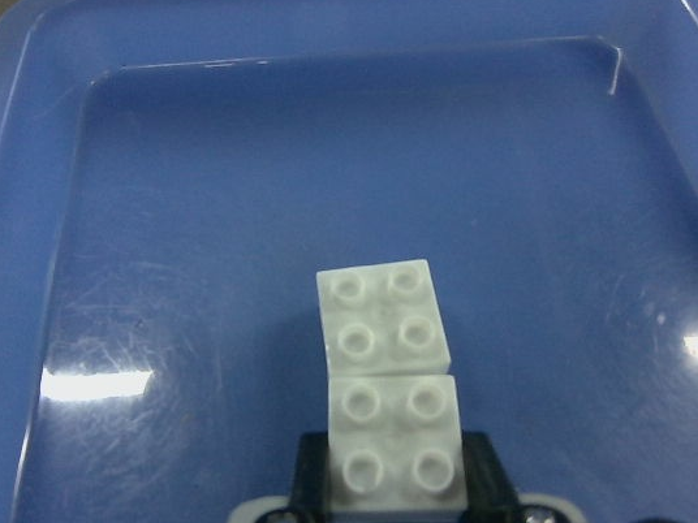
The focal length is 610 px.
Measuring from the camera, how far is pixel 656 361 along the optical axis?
0.178m

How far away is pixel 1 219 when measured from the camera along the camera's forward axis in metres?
0.180

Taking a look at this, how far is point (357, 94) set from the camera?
238 mm

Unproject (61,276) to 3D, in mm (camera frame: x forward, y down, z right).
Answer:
(194, 5, -92)

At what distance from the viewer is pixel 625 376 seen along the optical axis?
17.6cm

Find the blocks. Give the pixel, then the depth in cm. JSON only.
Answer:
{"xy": [386, 383], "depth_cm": 15.3}

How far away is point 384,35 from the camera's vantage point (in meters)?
0.247

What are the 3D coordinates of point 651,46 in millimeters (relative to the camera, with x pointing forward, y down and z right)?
(236, -85, 119)

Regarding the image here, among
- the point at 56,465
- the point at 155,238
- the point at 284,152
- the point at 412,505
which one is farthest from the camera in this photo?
the point at 284,152

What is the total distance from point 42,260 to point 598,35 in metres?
0.232

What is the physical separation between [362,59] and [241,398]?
14.9 centimetres

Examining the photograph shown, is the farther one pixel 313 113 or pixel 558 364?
pixel 313 113

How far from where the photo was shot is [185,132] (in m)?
0.227

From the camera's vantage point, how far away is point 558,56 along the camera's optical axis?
24.9cm

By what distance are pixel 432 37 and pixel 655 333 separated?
0.145m

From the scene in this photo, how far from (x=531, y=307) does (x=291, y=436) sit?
0.083 meters

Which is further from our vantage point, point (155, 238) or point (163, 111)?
point (163, 111)

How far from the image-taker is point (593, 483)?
0.526 ft
